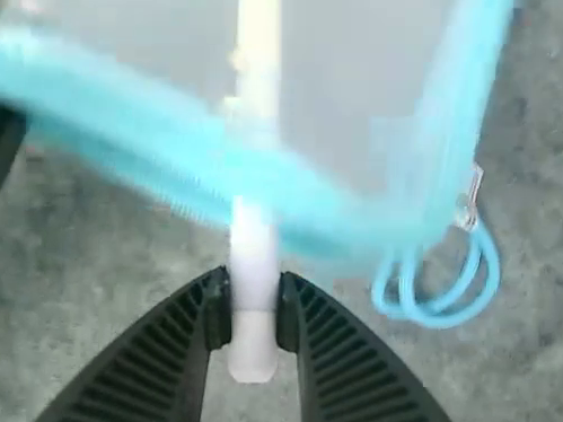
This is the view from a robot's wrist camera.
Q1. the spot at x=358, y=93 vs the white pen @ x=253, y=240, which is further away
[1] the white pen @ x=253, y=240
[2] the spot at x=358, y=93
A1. 2

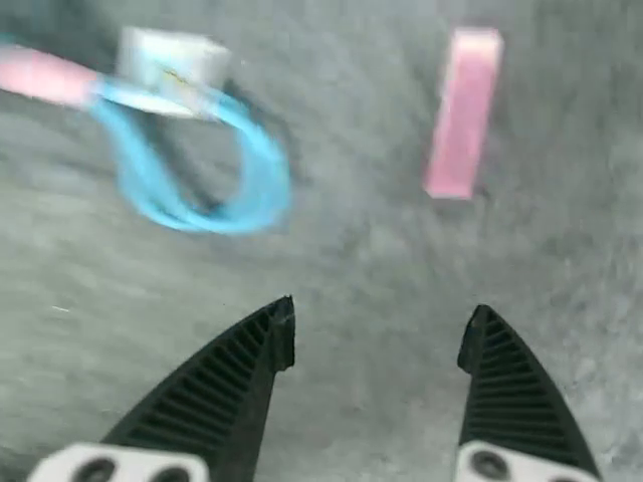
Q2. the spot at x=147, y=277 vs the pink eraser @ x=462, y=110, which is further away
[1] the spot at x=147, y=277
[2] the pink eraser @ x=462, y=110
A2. 1

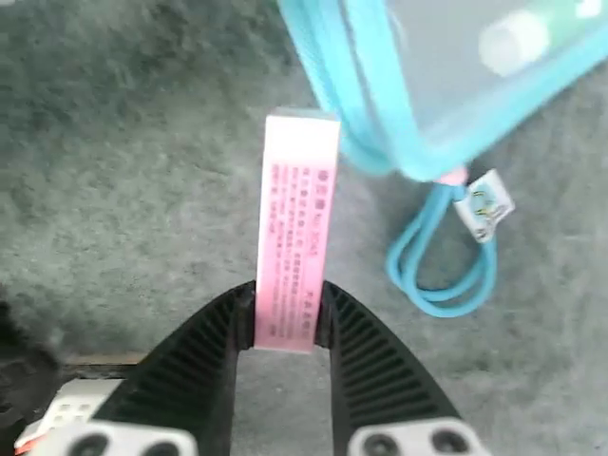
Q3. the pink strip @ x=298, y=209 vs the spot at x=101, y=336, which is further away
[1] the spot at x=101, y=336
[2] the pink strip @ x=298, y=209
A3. 1

